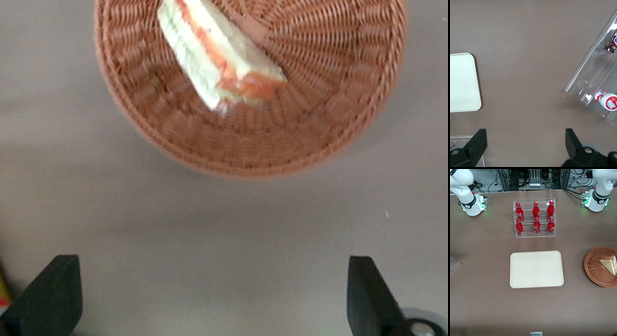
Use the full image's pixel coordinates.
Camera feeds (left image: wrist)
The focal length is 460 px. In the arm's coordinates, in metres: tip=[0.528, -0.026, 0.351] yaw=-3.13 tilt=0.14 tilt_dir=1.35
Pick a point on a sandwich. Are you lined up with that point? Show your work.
Sandwich: at (216, 46)
Spot straight below the gripper: (244, 96)
Error right in the picture ~ -0.024 m
Error up in the picture ~ 0.041 m
Picture right, in the arm's axes = (cos(yaw), sin(yaw)) = (cos(-3.13), sin(-3.13)) = (-1.000, -0.012)
Picture up, in the arm's axes = (-sin(yaw), cos(yaw)) = (0.012, -1.000)
Move = error right * picture right + error up * picture up = -0.024 * (-1.000, -0.012) + 0.041 * (0.012, -1.000) = (0.024, -0.041) m
Target = tip + move = (0.528, -0.026) + (0.024, -0.041) = (0.552, -0.067) m
Distance to move = sqrt(0.024**2 + (-0.041)**2) = 0.048 m
Lined up (within 0.02 m)? 0.048 >= 0.02, so no
